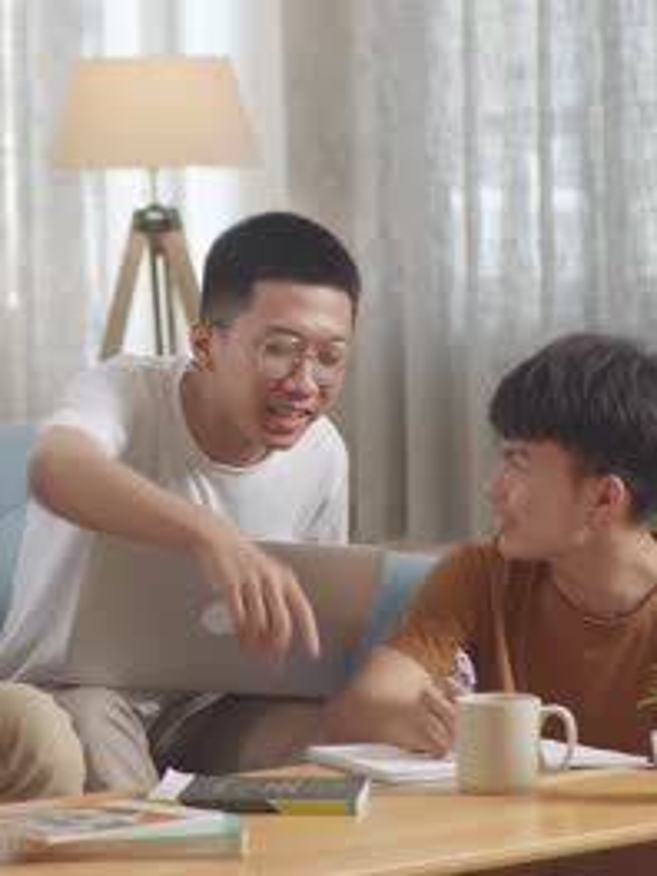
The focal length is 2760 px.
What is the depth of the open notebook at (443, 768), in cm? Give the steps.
Endpoints: (316, 764), (647, 757)
Real size ≈ 30.6 cm
Apparent size = sqrt((647 - 316)^2 + (764 - 757)^2) = 331 px
Depth = focal length * real size / apparent size = 2760 * 30.6 / 331 = 255.2 cm
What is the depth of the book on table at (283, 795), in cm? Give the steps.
Endpoints: (175, 795), (367, 795)
Real size ≈ 16.4 cm
Apparent size = 367 - 175 = 192 px
Depth = focal length * real size / apparent size = 2760 * 16.4 / 192 = 235.7 cm
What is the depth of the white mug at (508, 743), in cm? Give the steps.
Endpoints: (452, 744), (578, 744)
Real size ≈ 11.1 cm
Apparent size = 578 - 452 = 126 px
Depth = focal length * real size / apparent size = 2760 * 11.1 / 126 = 243.1 cm
